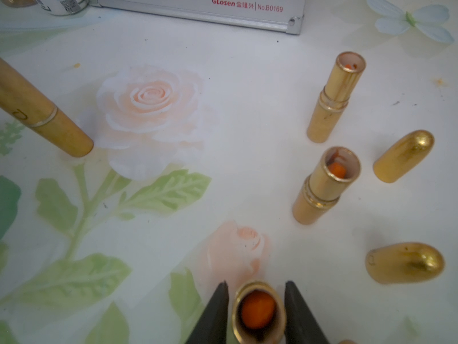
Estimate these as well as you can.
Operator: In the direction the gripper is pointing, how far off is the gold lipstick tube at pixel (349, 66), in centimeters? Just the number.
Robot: 6.1
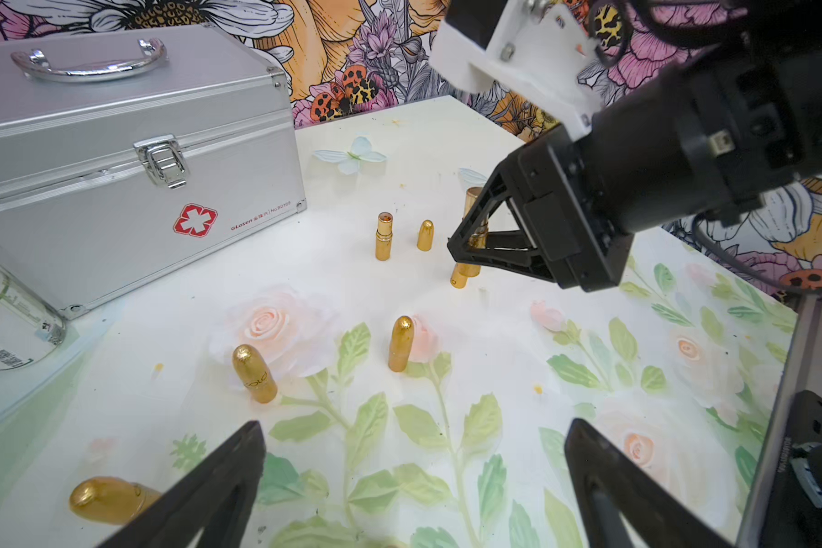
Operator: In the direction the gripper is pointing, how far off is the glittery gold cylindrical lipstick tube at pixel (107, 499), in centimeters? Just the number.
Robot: 3.3
